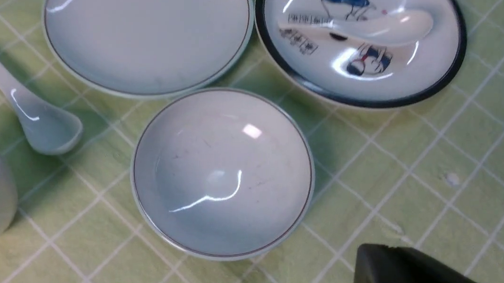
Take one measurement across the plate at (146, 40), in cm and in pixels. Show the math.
Actual size ≈ 16.5 cm
Edges: (48, 42), (247, 42)
Size in pixels = 247 - 48 = 199 px
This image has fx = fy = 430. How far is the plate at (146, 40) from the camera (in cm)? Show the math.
Depth = focal length * actual size / size in pixels = 430 * 16.5 / 199 = 35.7 cm
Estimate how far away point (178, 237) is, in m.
0.286
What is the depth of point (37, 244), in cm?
31.0
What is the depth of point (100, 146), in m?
0.340
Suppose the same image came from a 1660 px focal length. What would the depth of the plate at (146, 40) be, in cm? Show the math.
Depth = focal length * actual size / size in pixels = 1660 * 16.5 / 199 = 137.6 cm
